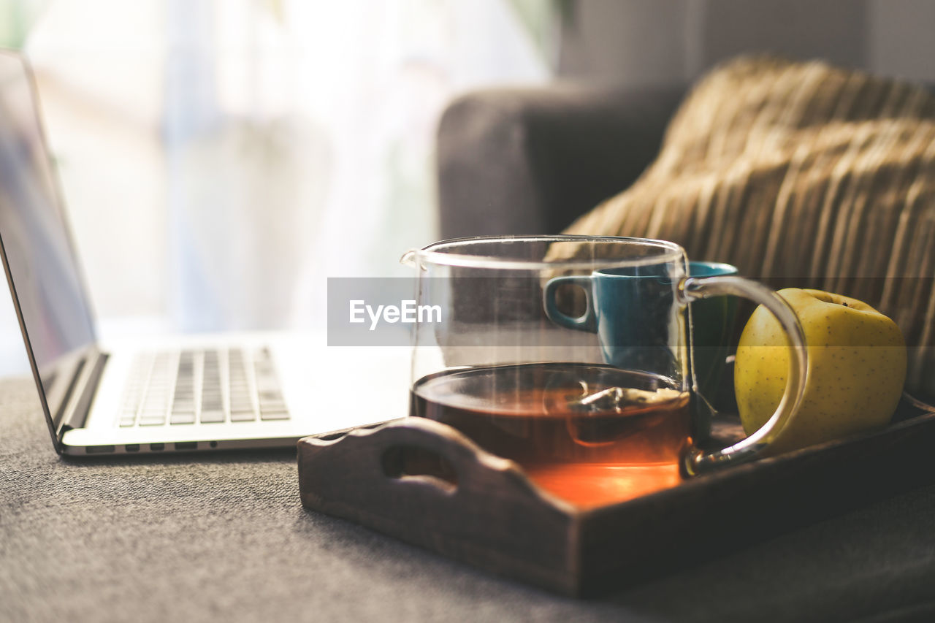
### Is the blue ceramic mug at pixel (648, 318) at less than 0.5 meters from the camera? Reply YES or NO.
NO

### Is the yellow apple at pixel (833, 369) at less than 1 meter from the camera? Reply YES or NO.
YES

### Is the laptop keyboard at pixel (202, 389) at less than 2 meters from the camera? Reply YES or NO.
YES

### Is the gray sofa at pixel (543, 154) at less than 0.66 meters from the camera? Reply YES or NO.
NO

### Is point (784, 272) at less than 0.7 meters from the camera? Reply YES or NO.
NO

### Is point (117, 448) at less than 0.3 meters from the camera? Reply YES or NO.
NO

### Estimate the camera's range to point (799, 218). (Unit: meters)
1.114

